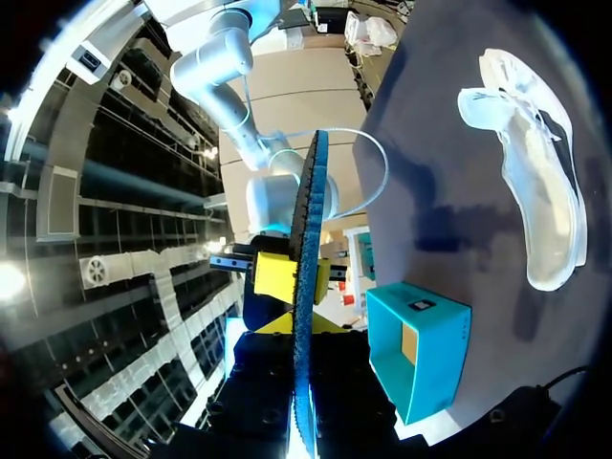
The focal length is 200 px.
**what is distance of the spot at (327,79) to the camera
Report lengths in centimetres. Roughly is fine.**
The depth is 202 centimetres.

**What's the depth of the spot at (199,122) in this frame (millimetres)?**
Looks like 5797 millimetres.

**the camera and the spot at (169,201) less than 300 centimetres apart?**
No.

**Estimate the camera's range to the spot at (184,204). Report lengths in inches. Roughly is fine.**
Estimated at 220 inches.

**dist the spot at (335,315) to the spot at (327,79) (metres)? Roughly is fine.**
I get 2.98 metres.

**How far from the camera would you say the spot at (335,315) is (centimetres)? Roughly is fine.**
232 centimetres, roughly.

